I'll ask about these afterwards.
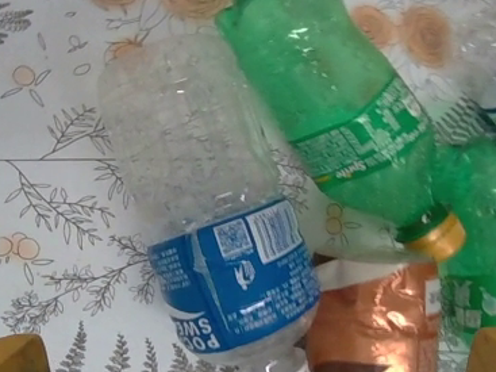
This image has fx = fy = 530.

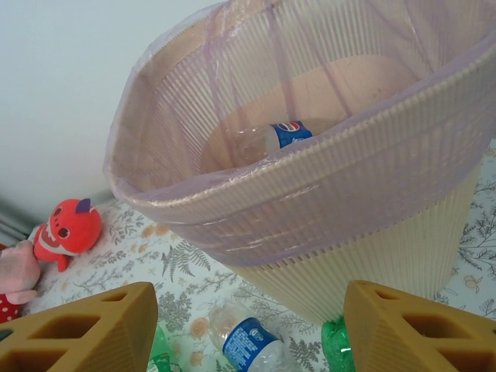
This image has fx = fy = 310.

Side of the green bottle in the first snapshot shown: right.
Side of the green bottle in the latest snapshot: left.
